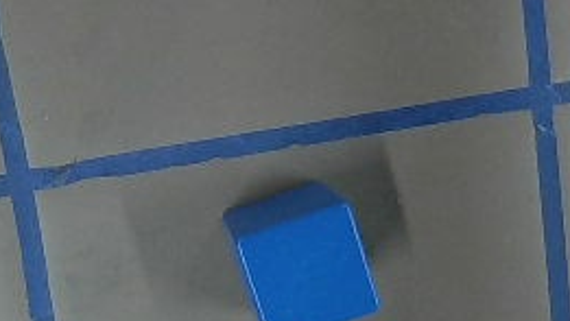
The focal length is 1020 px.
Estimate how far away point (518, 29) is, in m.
0.453
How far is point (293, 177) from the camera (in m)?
0.454
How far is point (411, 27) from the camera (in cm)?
44.8
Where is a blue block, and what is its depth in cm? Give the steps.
Position in the image: (298, 239)
Opposite edges: (244, 280), (360, 241)
Apparent size = √((360 − 244)² + (280 − 241)²) = 122 px
Actual size ≈ 4.9 cm
Depth = focal length × actual size ÷ apparent size = 1020 × 4.9 ÷ 122 = 41.0 cm
